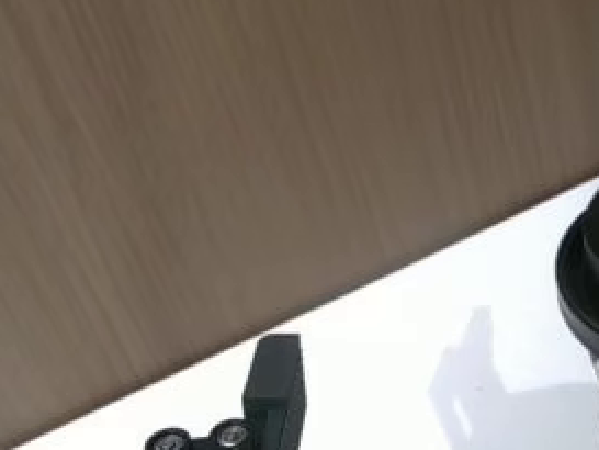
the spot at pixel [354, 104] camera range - 363 mm
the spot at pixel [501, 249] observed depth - 398 mm
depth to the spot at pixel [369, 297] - 390 mm
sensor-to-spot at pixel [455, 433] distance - 308 mm
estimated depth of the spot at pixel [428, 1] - 357 mm
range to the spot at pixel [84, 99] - 333 mm
